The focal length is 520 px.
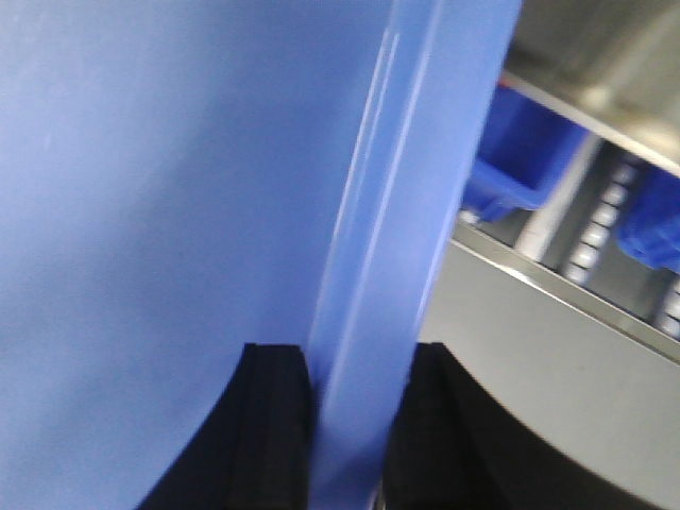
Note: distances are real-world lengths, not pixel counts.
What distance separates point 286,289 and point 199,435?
2.96 inches

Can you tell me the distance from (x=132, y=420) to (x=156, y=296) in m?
0.035

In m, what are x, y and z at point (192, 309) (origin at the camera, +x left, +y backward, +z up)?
(0.043, -0.156, -0.022)

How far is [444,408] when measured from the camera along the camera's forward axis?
0.089 metres

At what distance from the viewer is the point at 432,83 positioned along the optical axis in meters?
0.091

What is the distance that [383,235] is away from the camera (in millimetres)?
92

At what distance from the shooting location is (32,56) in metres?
0.155

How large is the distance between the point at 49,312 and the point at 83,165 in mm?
44

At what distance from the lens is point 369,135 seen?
5.62 inches

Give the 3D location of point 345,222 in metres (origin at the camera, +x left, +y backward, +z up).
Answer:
(-0.002, -0.144, 0.004)

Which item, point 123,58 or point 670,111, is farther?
point 670,111

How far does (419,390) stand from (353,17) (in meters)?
0.112

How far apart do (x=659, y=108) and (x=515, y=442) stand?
7.38 inches

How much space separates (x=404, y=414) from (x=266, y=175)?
0.091 m

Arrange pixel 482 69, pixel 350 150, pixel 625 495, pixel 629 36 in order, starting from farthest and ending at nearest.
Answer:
pixel 629 36
pixel 350 150
pixel 482 69
pixel 625 495

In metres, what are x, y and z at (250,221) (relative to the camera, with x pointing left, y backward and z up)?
(0.026, -0.157, 0.005)

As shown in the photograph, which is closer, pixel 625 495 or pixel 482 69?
pixel 625 495

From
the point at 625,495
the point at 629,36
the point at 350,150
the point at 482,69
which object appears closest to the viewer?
the point at 625,495

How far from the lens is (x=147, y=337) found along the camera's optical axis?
0.154 metres

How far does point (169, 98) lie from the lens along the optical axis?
0.158m

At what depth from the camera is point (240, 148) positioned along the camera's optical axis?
15.8 cm

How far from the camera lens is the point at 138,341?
0.504 ft

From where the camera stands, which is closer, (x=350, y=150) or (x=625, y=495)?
(x=625, y=495)
